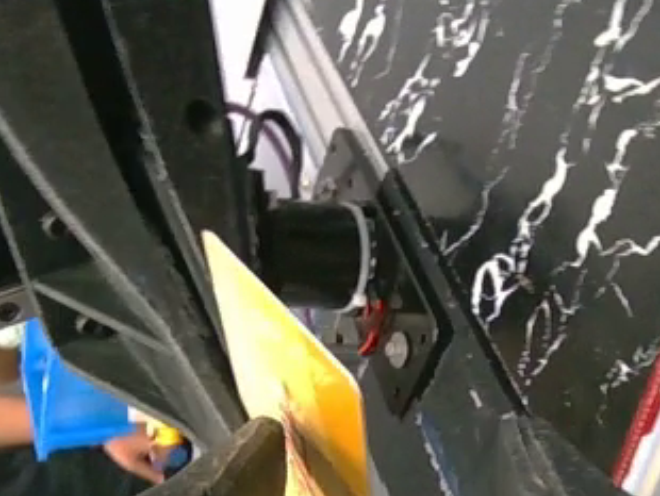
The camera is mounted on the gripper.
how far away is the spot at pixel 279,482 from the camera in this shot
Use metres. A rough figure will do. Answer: Along the camera's viewing axis, the spot at pixel 279,482 is 0.15 metres out.
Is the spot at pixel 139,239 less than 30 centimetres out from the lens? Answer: yes
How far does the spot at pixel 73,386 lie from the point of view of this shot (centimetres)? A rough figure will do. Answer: The z-distance from the camera to the spot at pixel 73,386 is 96 centimetres.
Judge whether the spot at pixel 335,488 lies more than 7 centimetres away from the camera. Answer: yes
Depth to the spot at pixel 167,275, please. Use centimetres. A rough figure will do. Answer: The estimated depth of the spot at pixel 167,275 from the camera is 18 centimetres.
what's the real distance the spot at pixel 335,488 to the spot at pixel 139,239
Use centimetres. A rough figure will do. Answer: The spot at pixel 335,488 and the spot at pixel 139,239 sit about 7 centimetres from each other.
